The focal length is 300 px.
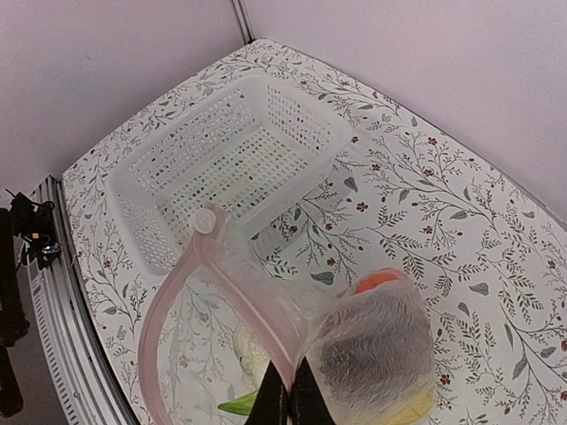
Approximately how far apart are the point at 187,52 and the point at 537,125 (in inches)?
33.72

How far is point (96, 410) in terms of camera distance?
34.7 centimetres

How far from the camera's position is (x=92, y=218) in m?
0.56

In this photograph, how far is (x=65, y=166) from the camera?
712 mm

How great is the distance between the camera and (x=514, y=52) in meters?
0.29

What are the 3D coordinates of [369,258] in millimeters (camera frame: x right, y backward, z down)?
(119, -409, 68)

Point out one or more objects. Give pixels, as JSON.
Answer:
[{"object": "pinkish zipper", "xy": [251, 301]}]

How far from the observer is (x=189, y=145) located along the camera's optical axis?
525 mm

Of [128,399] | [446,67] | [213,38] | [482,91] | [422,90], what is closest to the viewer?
[128,399]

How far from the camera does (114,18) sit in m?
0.56

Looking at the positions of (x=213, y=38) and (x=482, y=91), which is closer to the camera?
(x=482, y=91)

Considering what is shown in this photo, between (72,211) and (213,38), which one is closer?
(72,211)

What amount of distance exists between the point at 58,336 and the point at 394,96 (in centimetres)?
81.8

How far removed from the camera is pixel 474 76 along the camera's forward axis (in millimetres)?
379

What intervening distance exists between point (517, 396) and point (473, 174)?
354mm

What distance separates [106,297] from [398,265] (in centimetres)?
48.0

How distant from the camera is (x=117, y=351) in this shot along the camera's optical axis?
39.8 centimetres

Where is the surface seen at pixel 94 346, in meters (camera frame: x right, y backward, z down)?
(-0.324, -0.408, 0.232)
